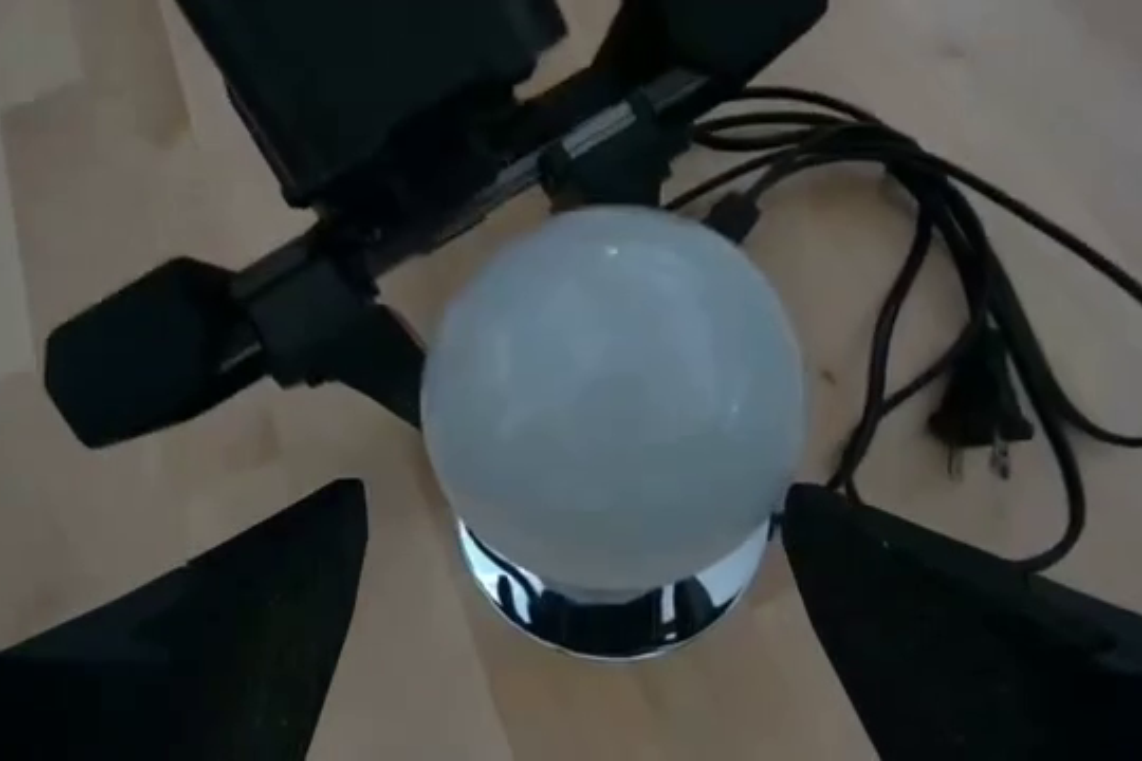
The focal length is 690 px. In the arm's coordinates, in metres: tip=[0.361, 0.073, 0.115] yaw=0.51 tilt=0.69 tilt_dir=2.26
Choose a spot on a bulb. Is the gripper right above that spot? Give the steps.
Bulb: pixel (614, 377)
Where the gripper would land: (577, 500)
Error right in the image ≈ 0.006 m
Error up in the image ≈ 0.014 m
Image right, in the arm's axes = (cos(yaw), sin(yaw)) = (cos(0.51), sin(0.51)) = (0.873, 0.488)
Image up, in the arm's axes = (-sin(yaw), cos(yaw)) = (-0.488, 0.873)
Move = error right · image right + error up · image up = 0.006 · (0.873, 0.488) + 0.014 · (-0.488, 0.873) = (-0.002, 0.015) m
Goal = tip + move = (0.361, 0.073) + (-0.002, 0.015) = (0.359, 0.088) m
Length of the move = √((-0.002)² + 0.015²) = 0.015 m
Lined up (within 0.02 m)? 0.015 < 0.02, so yes
